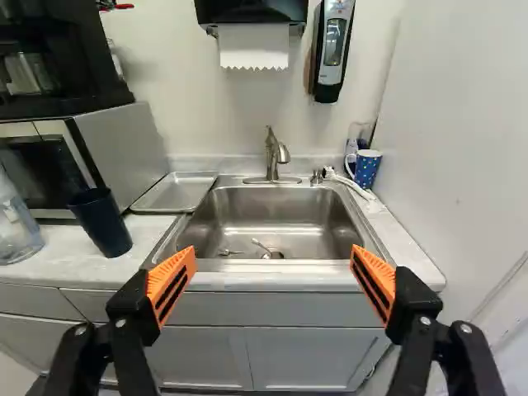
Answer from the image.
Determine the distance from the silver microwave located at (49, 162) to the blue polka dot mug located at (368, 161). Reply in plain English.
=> That's roughly 97.5 cm.
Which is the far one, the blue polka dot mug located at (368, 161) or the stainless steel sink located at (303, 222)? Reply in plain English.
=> The stainless steel sink.
